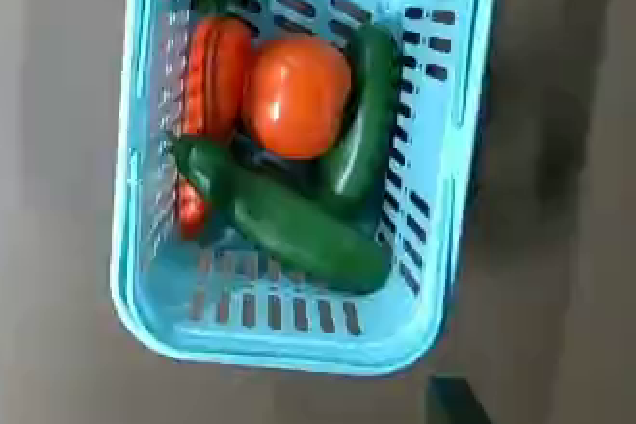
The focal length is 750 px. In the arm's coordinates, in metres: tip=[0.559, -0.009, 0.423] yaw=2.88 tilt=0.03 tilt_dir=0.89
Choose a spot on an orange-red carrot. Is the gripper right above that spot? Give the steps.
Orange-red carrot: at (214, 78)
Going straight down, the gripper lands at: (248, 126)
Offset right in the picture ~ -0.024 m
Offset up in the picture ~ 0.031 m
Picture right, in the arm's axes = (cos(yaw), sin(yaw)) = (cos(2.88), sin(2.88)) = (-0.966, 0.259)
Picture up, in the arm's axes = (-sin(yaw), cos(yaw)) = (-0.259, -0.966)
Move = offset right * picture right + offset up * picture up = -0.024 * (-0.966, 0.259) + 0.031 * (-0.259, -0.966) = (0.015, -0.036) m
New position = tip + move = (0.559, -0.009) + (0.015, -0.036) = (0.574, -0.045) m
Distance to move = sqrt(0.015**2 + (-0.036)**2) = 0.039 m
Lined up (within 0.02 m)? 0.039 >= 0.02, so no
